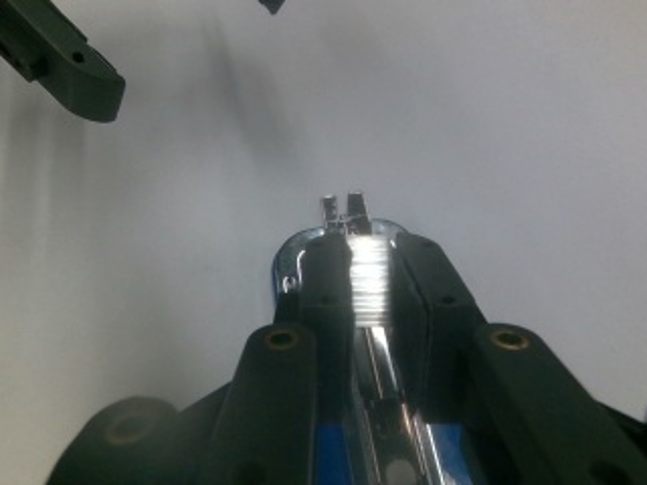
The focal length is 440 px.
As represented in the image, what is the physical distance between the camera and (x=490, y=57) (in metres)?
0.24

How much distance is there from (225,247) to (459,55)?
0.17 m

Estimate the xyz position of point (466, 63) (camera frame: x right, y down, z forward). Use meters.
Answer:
(0.077, -0.097, 0.236)

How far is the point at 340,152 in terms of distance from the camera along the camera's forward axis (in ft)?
0.69

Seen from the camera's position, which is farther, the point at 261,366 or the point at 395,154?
the point at 395,154

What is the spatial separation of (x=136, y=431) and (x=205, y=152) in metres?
0.17

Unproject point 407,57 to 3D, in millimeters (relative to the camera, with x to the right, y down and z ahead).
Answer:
(46, -102, 241)

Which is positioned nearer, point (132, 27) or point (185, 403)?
point (185, 403)

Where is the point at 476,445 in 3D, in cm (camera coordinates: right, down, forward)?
(2.3, 3.1, 6.6)

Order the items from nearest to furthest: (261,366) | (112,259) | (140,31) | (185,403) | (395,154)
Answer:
(261,366) < (185,403) < (112,259) < (395,154) < (140,31)

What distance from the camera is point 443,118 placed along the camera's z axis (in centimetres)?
21.6

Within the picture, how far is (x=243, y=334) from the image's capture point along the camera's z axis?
16.5 centimetres

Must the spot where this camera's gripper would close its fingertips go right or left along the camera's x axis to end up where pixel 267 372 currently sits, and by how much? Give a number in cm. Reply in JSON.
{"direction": "left", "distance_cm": 1.8}

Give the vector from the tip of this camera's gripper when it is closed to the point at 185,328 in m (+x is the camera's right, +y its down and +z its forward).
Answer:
(-0.063, 0.026, 0.055)

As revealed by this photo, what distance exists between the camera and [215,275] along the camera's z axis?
17.8cm

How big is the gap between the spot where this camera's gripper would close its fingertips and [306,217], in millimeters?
82

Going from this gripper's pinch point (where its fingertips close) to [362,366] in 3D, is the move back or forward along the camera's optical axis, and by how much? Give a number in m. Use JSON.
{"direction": "back", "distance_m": 0.022}

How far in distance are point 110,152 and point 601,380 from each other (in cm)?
23.1

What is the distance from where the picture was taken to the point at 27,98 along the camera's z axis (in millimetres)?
241

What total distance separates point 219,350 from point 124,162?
0.11 m

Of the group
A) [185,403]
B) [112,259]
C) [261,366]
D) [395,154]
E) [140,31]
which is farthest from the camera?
[140,31]

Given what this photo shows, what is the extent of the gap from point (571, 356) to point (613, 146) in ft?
0.35

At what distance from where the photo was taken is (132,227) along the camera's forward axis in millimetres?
193

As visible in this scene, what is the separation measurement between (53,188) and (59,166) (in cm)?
1.4

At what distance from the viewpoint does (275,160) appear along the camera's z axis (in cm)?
20.8

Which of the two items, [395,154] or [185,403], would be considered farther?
[395,154]

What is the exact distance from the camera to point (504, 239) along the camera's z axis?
18.0cm
